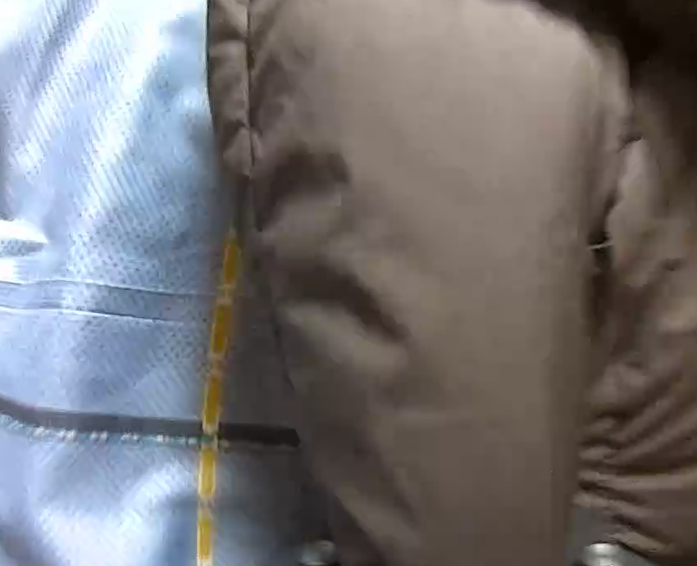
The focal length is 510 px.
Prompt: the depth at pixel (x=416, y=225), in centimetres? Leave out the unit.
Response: 6.2

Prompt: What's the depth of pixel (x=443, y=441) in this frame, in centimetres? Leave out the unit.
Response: 5.9

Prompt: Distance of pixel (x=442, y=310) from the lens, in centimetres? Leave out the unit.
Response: 6.0

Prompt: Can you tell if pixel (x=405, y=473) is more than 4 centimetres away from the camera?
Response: yep

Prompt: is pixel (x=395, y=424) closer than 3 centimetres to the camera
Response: nope

